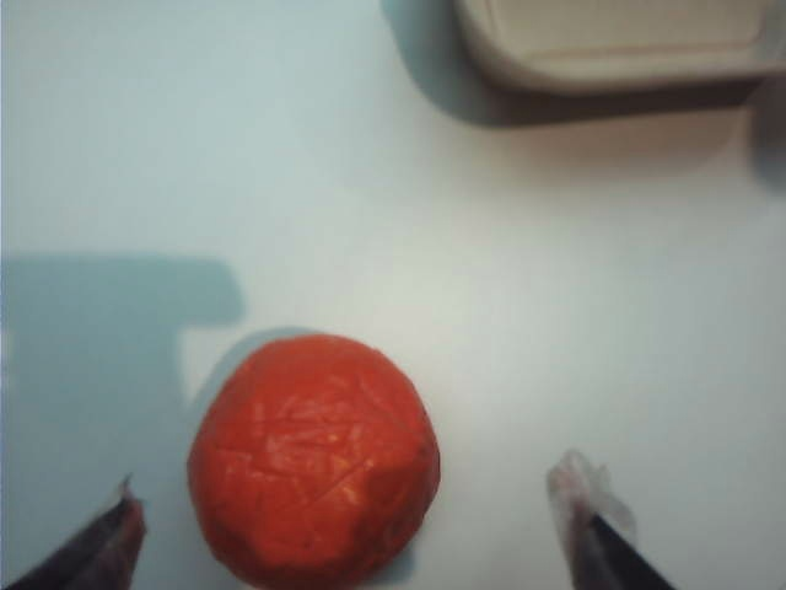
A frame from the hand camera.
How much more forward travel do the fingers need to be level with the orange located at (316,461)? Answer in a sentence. Counting only the direction the gripper points, the orange located at (316,461) is ahead of the jaw tips by 3.4 cm.
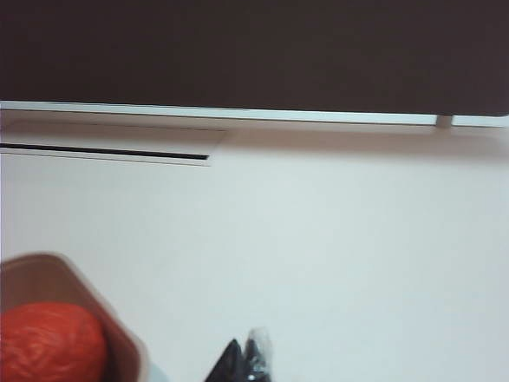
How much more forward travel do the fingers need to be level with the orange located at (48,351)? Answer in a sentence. Counting only the direction the gripper points, the orange located at (48,351) is ahead of the jaw tips by 7.3 cm.
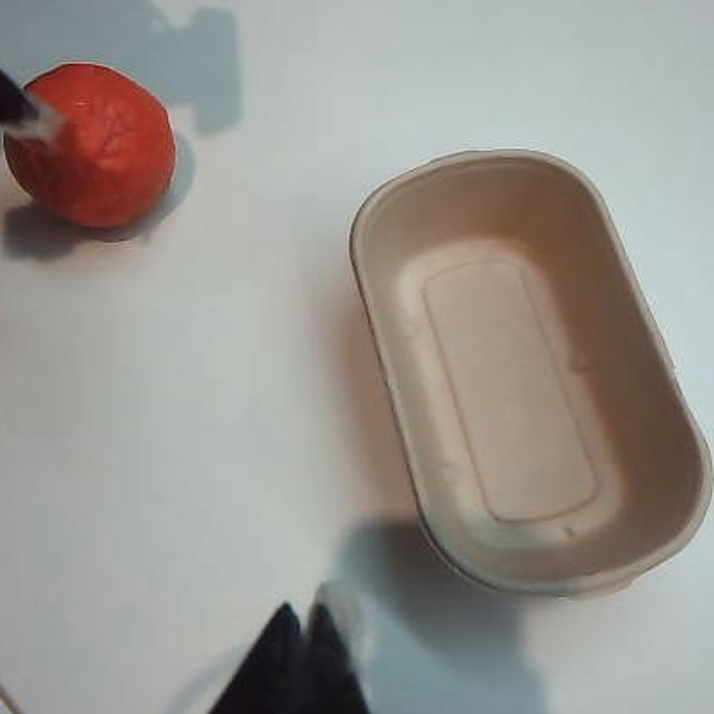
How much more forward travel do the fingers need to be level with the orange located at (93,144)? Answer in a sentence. Counting only the direction the gripper points, the orange located at (93,144) is ahead of the jaw tips by 27.2 cm.
